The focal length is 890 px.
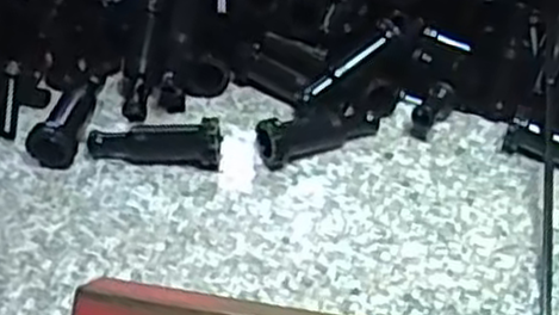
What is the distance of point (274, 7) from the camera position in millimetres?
498

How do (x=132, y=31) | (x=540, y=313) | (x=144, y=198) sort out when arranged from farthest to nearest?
(x=132, y=31)
(x=144, y=198)
(x=540, y=313)

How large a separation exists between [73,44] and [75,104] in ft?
0.168

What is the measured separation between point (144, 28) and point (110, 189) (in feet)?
0.319

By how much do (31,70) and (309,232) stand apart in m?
0.183

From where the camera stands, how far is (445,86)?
49.6cm

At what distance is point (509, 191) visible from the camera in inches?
18.27

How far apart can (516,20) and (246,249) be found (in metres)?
0.205

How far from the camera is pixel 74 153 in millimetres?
460

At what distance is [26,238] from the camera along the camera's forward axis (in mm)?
430

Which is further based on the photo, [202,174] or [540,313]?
[202,174]

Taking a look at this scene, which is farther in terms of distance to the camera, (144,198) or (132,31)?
(132,31)

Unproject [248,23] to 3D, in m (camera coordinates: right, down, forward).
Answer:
(-0.017, -0.075, 0.496)

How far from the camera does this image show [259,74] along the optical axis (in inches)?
19.98

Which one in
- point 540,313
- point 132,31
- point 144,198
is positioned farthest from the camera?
point 132,31

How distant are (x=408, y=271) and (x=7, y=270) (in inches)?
7.34

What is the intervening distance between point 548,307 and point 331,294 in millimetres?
102

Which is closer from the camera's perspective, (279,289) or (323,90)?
(279,289)

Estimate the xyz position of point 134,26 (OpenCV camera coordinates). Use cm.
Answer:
(-8.0, -7.2, 49.8)

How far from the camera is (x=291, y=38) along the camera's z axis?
0.496 m

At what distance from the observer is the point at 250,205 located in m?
0.449

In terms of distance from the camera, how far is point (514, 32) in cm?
49.7

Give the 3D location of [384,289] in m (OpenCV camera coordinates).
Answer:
(0.050, 0.062, 0.416)
